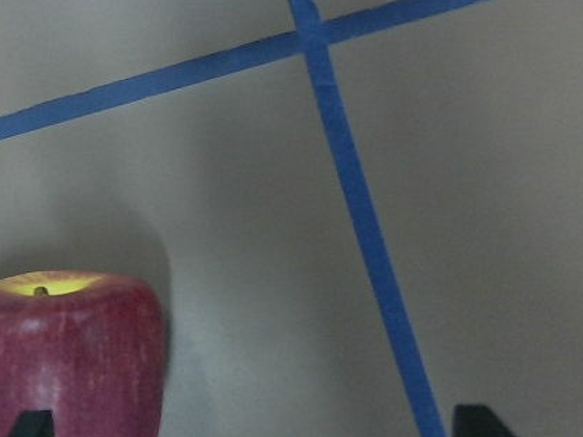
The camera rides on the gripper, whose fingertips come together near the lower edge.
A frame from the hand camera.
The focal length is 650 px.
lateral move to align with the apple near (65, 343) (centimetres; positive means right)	-5.3
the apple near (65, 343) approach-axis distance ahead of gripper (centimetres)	3.7
